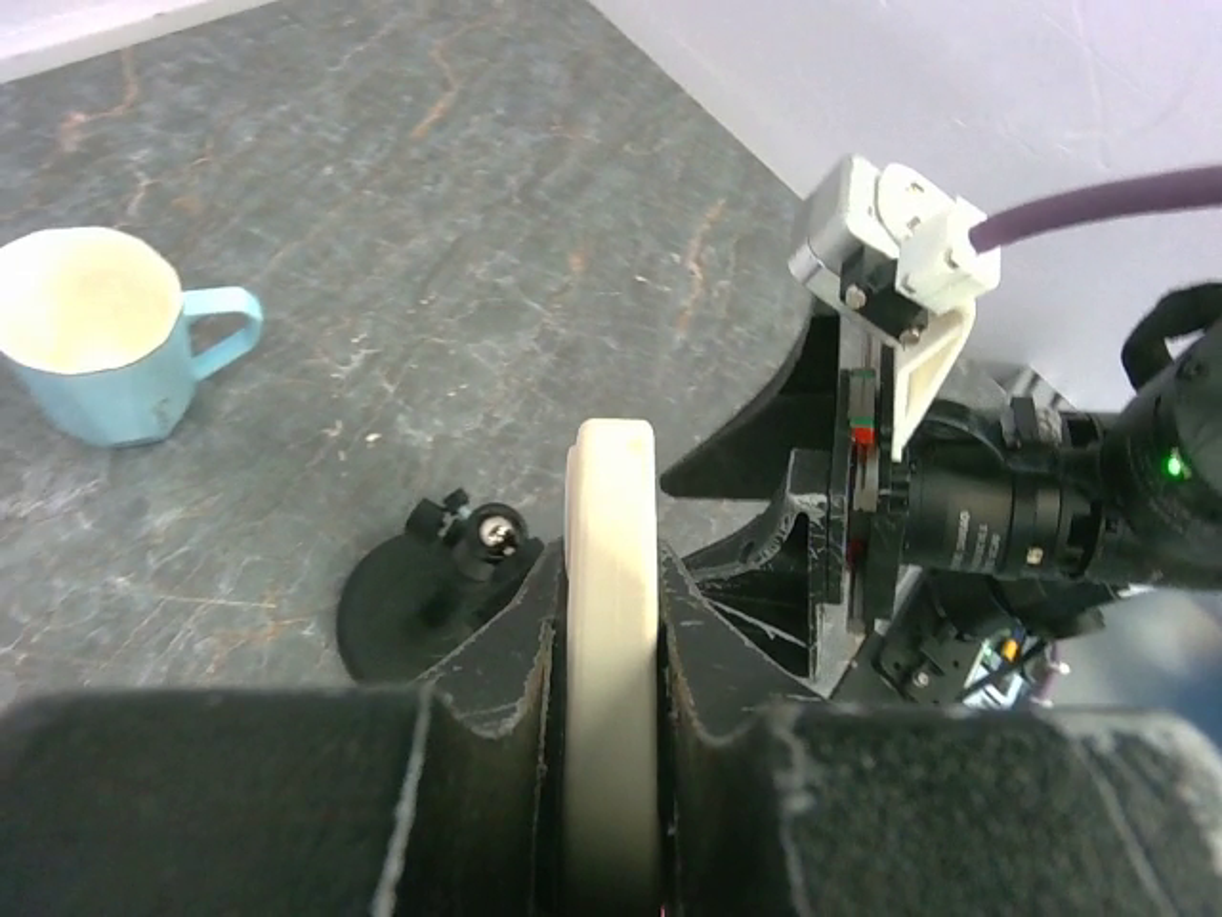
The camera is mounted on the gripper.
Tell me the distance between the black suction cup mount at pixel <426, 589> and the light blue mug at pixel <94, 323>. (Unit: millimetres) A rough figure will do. 216
